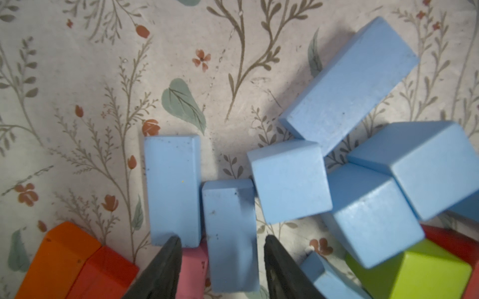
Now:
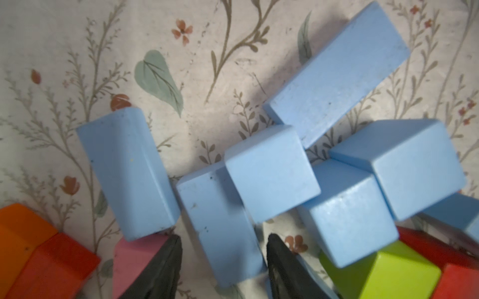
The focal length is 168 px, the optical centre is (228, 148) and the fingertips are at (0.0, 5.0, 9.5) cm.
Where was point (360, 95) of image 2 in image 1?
[373, 103]
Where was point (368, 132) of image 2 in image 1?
[384, 136]
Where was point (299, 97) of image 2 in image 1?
[314, 110]
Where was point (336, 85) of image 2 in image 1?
[348, 96]
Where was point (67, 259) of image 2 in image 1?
[111, 269]
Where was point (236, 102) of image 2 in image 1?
[254, 117]
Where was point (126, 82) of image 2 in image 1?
[155, 108]
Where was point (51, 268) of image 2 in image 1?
[99, 278]
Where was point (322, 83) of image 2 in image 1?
[335, 94]
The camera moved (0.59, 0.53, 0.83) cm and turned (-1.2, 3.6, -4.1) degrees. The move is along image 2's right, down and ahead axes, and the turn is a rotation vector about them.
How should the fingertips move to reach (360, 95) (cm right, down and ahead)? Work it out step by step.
Same point in image 1: (373, 103)
Lens distortion: small
Corrected for the turn = (373, 103) rotated by (1.2, -3.6, 4.1) degrees = (359, 111)
Parallax in y = 111 - 95 = 16 px
Pixels from centre = 111 - 148 = -37 px
Depth = (focal length * move down - pixels from centre * move ahead) / parallax = (168 * 0.53 - (-37) * 0.83) / 16 = (89.04 - (-30.71)) / 16 = 119.75 / 16 = 7.5 cm
Right of the camera ~ 6.0 cm
Down from the camera ~ -2.2 cm
Offset = (right, down, depth) - fingertips = (6.0, -2.2, 7.5) - (0.0, 5.0, 9.5) = (6.0, -7.2, -2.0) cm
Between the fingers? no
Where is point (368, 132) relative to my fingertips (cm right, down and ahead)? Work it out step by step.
Same point in image 1: (384, 136)
Lens distortion: small, but non-square pixels can throw off triangulation
Depth ~ 8.7 cm
Right of the camera = (x - centre x) * depth / focal length = (368 - 228) * 8.7 / 168 = 7.2 cm
Down from the camera = (y - centre y) * depth / focal length = (132 - 148) * 8.7 / 168 = -0.8 cm
Offset = (right, down, depth) - fingertips = (7.2, -0.8, 8.7) - (0.0, 5.0, 9.5) = (7.2, -5.8, -0.8) cm
Between the fingers? no
